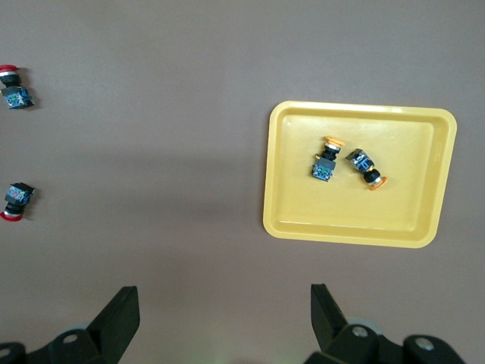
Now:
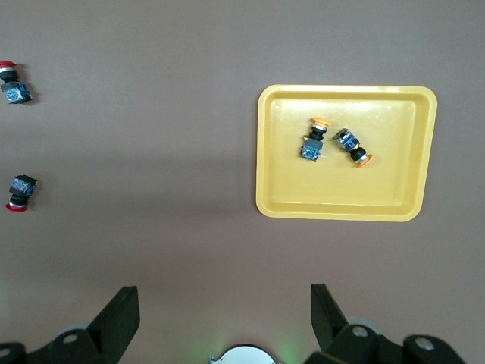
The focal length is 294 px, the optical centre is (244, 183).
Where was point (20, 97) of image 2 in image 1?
[22, 102]
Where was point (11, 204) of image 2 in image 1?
[6, 213]
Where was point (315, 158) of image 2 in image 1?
[327, 179]
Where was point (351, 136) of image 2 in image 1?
[365, 157]
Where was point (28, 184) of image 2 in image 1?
[25, 193]
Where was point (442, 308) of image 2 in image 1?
[453, 339]
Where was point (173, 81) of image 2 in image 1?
[182, 92]
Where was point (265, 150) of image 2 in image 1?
[275, 168]
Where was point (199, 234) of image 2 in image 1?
[202, 252]
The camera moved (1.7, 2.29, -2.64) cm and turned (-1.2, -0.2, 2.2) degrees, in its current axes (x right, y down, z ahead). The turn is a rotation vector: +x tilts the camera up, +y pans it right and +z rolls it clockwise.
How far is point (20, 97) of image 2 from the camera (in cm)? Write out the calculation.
In image 1: (22, 102)
Lens distortion: small
With the camera's turn undone = (22, 102) rotated by (1.2, 0.2, -2.2) degrees = (19, 104)
Shift in y = 104 − 97 = 7 px, too small to triangulate
Depth ≈ 59.0 cm
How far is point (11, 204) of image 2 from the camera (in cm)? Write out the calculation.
In image 1: (6, 213)
Lens distortion: small
With the camera's turn undone = (6, 213) rotated by (1.2, 0.2, -2.2) degrees = (9, 216)
Shift in y = 216 − 204 = 12 px
Pixels from centre = 216 − 183 = 33 px
Depth = (focal length × move down − pixels from centre × move ahead) / shift = (294 × 2.29 − 33 × (-2.64)) / 12 = (673.26 − (-87.12)) / 12 = 760.38 / 12 = 63.4 cm
